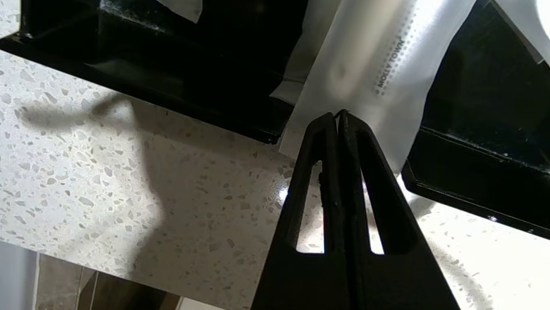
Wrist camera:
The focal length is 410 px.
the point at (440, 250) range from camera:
0.197 m
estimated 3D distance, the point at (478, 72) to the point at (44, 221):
0.216 m
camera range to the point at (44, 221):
0.216 m
